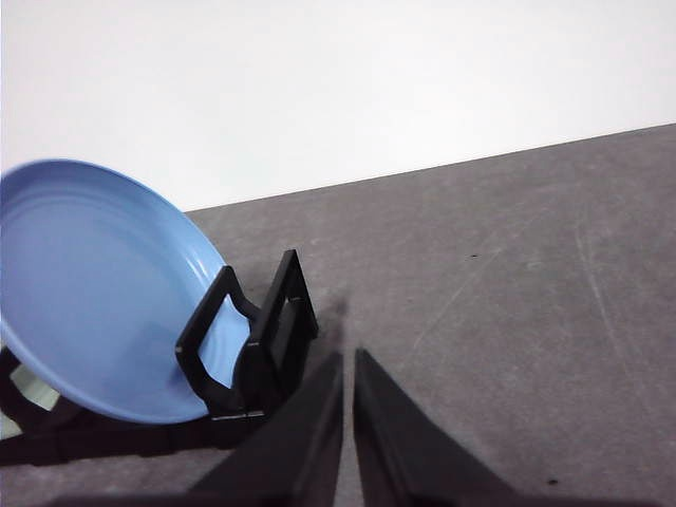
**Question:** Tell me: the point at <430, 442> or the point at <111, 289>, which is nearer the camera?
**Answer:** The point at <430, 442>

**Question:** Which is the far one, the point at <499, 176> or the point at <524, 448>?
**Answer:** The point at <499, 176>

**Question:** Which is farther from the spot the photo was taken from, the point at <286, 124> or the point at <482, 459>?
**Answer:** The point at <286, 124>

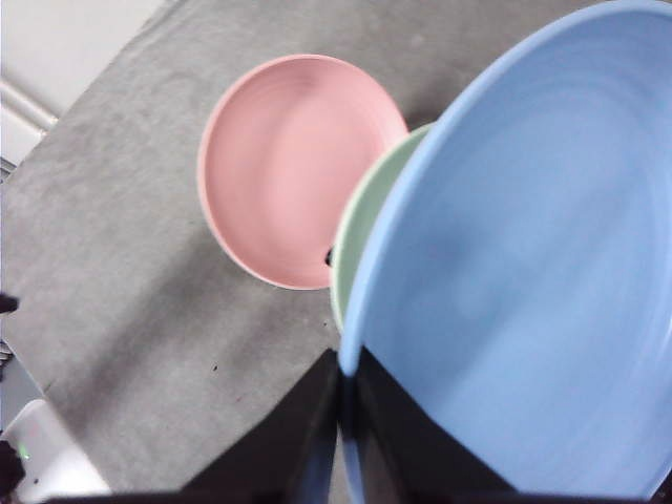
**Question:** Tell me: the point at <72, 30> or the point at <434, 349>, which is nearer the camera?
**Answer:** The point at <434, 349>

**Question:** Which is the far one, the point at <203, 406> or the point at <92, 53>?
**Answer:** The point at <92, 53>

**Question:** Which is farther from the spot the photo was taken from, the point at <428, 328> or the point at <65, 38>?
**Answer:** The point at <65, 38>

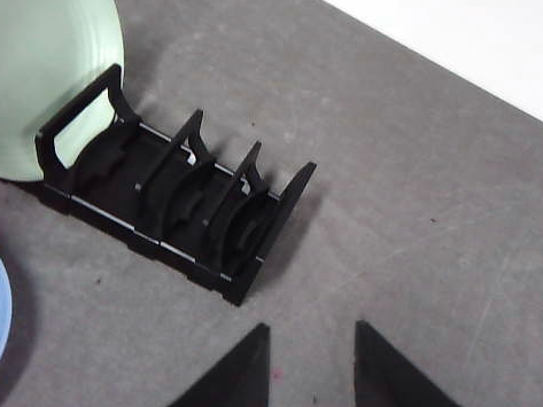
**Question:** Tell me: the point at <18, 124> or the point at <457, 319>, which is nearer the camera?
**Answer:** The point at <18, 124>

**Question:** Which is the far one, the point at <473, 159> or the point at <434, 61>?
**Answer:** The point at <434, 61>

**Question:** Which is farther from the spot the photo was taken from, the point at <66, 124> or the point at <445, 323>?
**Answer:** The point at <445, 323>

